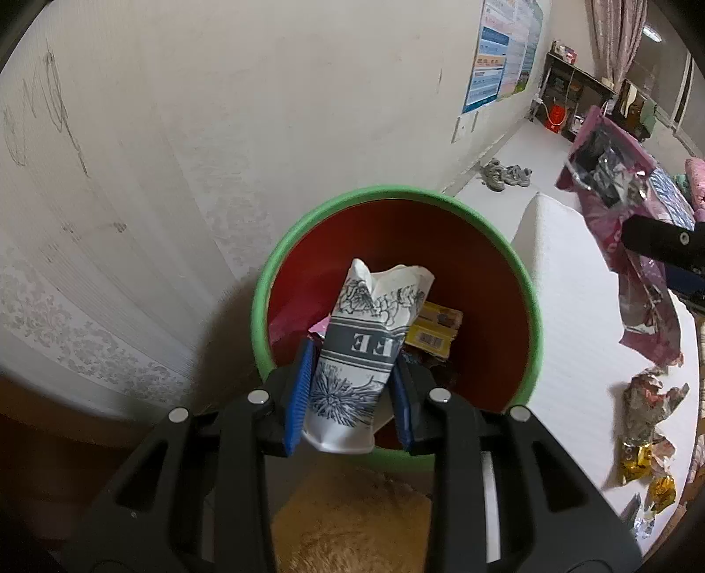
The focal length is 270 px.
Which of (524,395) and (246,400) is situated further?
(524,395)

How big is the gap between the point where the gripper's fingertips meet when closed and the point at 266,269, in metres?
0.112

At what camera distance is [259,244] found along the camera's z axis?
34.8 cm

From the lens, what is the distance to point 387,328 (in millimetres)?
104

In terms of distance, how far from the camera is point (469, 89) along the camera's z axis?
0.554m

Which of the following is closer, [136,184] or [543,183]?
[136,184]

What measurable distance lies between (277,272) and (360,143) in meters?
0.274

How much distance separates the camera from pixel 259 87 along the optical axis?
0.204 meters

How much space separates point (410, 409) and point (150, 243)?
26.5 centimetres

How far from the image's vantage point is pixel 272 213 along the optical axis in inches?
13.20

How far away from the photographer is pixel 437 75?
41.0 cm

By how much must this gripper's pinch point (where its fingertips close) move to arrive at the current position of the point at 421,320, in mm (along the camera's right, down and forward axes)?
(87, 17, 193)

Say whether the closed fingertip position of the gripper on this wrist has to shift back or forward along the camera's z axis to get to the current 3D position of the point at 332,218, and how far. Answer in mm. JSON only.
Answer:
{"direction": "forward", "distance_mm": 119}

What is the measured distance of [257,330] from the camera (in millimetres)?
179

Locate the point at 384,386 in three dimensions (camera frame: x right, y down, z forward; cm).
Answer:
(1.3, 4.2, 9.9)

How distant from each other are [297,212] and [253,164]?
0.386 feet

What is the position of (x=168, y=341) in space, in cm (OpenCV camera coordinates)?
(-24.7, 8.6, 29.6)

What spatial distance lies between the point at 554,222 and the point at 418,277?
32.2cm

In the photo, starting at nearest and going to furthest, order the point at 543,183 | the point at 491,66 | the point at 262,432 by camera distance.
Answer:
the point at 262,432 → the point at 491,66 → the point at 543,183

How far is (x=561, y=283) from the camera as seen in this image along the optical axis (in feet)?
0.782

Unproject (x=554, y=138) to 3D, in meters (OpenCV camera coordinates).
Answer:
(1.711, -1.176, 1.560)

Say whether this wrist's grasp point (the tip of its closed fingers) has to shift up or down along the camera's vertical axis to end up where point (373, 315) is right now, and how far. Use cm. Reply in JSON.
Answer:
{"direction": "up", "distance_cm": 2.0}

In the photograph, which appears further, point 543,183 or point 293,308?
point 543,183

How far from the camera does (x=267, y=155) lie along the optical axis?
0.270 m

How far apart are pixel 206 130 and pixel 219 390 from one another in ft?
1.557

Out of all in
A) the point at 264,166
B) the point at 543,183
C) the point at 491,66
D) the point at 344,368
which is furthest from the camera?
the point at 543,183
